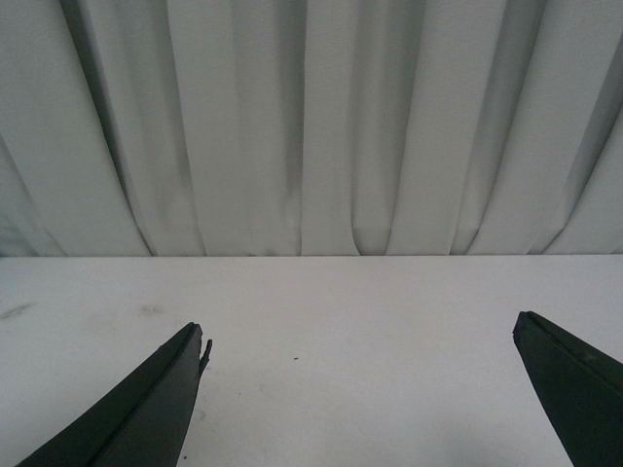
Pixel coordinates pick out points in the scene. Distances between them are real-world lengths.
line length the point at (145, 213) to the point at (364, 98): 0.33 meters
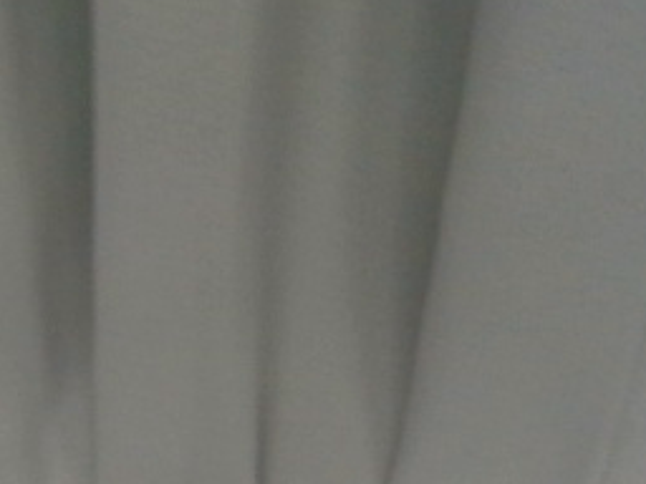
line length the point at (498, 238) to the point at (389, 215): 0.04 meters
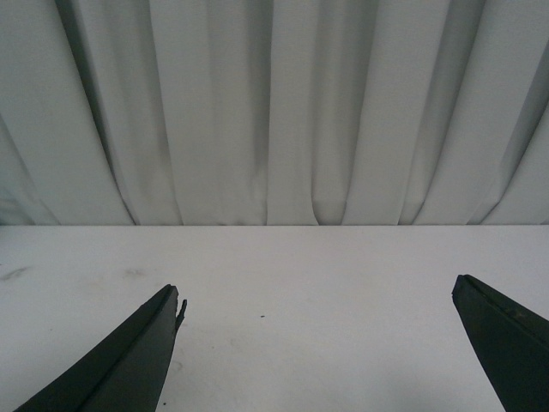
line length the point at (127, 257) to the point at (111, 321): 0.13 meters
